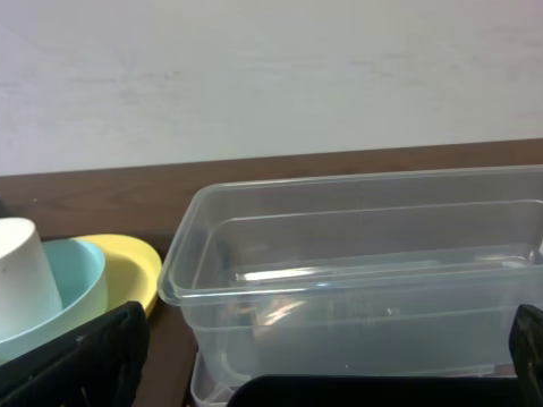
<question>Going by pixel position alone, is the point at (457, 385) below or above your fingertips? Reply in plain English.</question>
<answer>The point at (457, 385) appears below the fingertips in the 2D image.</answer>
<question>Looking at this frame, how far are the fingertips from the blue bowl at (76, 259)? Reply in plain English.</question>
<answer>330 mm in a straight line.</answer>
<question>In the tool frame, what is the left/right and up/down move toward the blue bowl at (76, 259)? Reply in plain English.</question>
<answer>It's 229 mm left and 116 mm down in the gripper's frame.</answer>
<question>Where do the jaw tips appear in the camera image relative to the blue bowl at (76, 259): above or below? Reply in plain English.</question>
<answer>In the camera image, the jaw tips are below the blue bowl at (76, 259).</answer>
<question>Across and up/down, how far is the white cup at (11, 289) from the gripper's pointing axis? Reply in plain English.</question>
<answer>You'd move 224 mm left and 94 mm down.</answer>
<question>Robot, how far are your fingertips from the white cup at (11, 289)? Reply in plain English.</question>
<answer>278 mm away.</answer>
